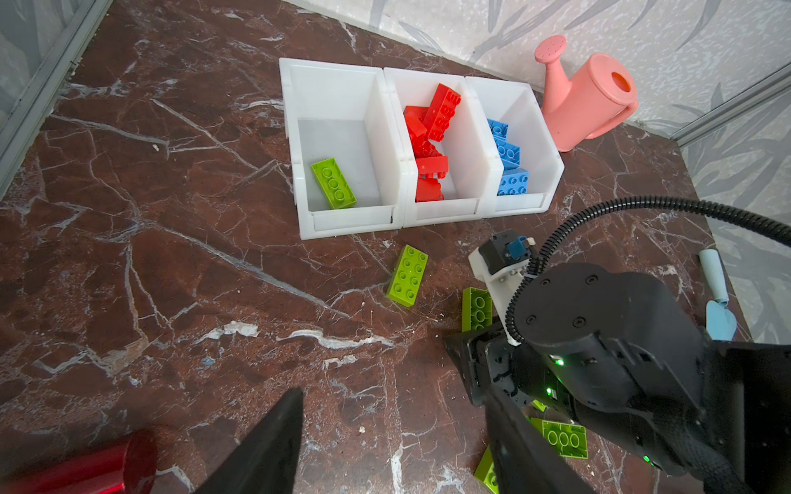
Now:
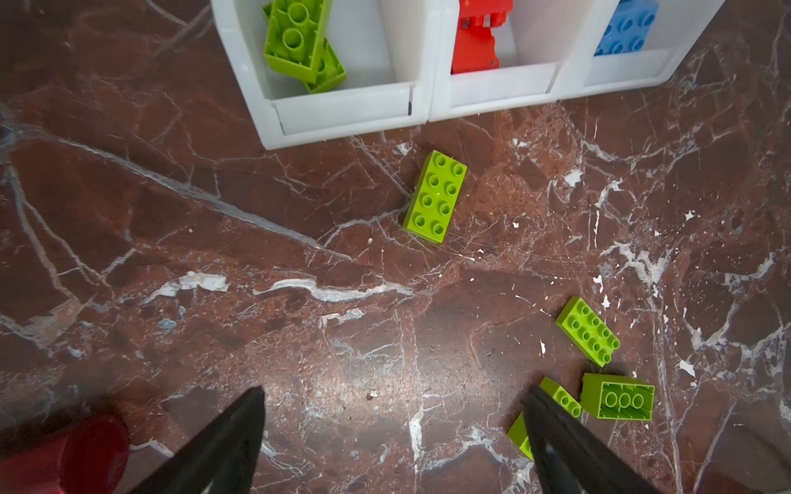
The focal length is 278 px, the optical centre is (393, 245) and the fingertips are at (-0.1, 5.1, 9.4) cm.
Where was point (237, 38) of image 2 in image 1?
[302, 181]
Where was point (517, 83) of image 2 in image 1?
[455, 208]
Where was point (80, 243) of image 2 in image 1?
[160, 297]
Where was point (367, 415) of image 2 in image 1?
[356, 451]
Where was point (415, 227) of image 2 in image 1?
[395, 293]
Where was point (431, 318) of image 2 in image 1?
[407, 365]
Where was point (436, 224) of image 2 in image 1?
[409, 291]
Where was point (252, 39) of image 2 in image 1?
[305, 181]
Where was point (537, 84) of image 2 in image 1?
[467, 209]
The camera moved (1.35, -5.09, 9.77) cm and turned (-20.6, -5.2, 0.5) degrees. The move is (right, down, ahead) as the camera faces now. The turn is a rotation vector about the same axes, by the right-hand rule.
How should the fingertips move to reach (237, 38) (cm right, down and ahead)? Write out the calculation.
Same point in image 1: (302, 181)
Lens distortion: small
Without the rotation = (302, 181) rotated by (20.6, 5.2, -0.5) degrees = (316, 65)
Disparity in x = 316 - 237 = 79 px
Pixels from centre = 316 - 393 = -77 px
Depth = (focal length * move right - pixels from centre * move ahead) / disparity = (278 * 1.35 - (-77) * 9.77) / 79 = (375.3 - (-752.29)) / 79 = 1127.59 / 79 = 14.3 cm
Right of the camera ~ -8.1 cm
Down from the camera ~ -10.0 cm
From the fingertips = (right, down, depth) - fingertips = (-8.1, -10.0, 14.3) - (-0.1, 5.1, 9.4) = (-8.0, -15.1, 4.9) cm
Between the fingers? no
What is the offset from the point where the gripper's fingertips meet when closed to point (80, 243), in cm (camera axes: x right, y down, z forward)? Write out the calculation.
Same point in image 1: (160, 297)
Lens distortion: small
Without the rotation = (160, 297) rotated by (20.6, 5.2, -0.5) degrees = (201, 198)
Disparity in x = 201 - 80 = 121 px
Pixels from centre = 201 - 393 = -192 px
Depth = (focal length * move right - pixels from centre * move ahead) / disparity = (278 * 1.35 - (-192) * 9.77) / 121 = (375.3 - (-1875.84)) / 121 = 2251.14 / 121 = 18.6 cm
Right of the camera = (x - centre x) * depth / focal length = (80 - 393) * 18.6 / 278 = -20.9 cm
Down from the camera = (y - centre y) * depth / focal length = (243 - 245) * 18.6 / 278 = -0.1 cm
From the fingertips = (right, down, depth) - fingertips = (-20.9, -0.1, 18.6) - (-0.1, 5.1, 9.4) = (-20.8, -5.2, 9.2) cm
Between the fingers? no
